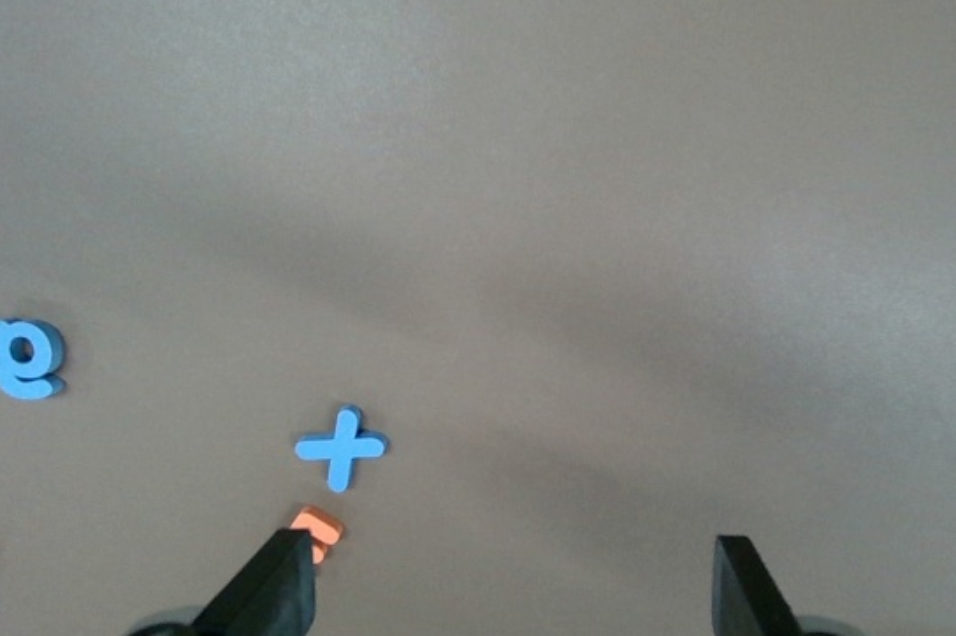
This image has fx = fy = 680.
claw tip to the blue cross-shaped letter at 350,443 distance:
15.3 cm.
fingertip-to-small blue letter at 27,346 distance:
25.1 cm.
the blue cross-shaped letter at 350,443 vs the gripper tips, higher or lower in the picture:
Higher.
